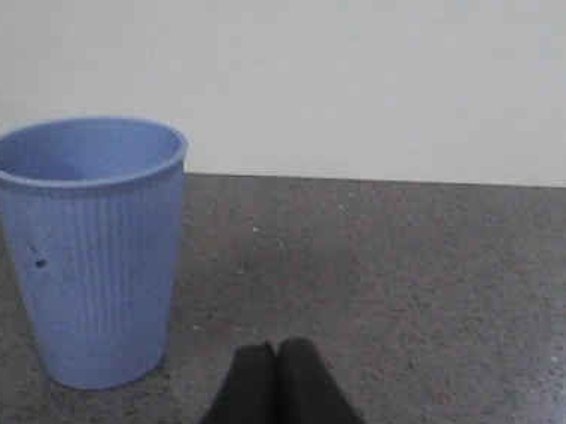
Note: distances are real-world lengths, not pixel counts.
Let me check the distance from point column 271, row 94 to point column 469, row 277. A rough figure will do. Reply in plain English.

About 8 in.

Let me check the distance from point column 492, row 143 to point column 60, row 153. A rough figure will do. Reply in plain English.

About 13 in.

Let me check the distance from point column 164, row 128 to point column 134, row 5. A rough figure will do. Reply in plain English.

About 9 in.

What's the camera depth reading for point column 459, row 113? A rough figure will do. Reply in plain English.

It's roughly 21 in from the lens.

